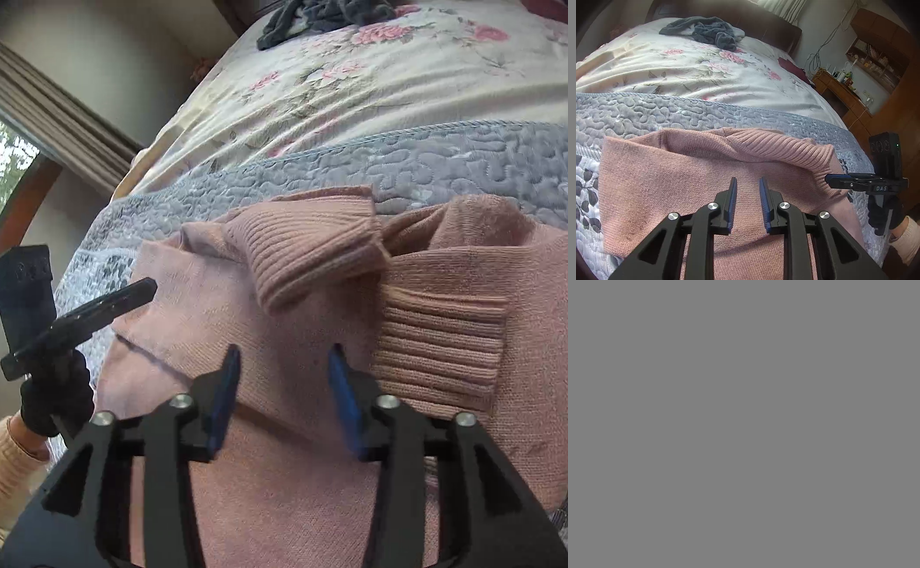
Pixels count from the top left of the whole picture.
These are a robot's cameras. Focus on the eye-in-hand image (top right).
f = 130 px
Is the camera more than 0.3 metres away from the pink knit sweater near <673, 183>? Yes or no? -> no
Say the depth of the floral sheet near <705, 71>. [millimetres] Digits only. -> 376
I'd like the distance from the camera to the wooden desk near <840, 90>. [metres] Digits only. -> 1.448
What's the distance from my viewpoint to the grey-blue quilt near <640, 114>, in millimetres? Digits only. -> 179
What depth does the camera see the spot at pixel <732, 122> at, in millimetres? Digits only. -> 295
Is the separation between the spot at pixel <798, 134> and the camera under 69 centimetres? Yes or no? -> yes
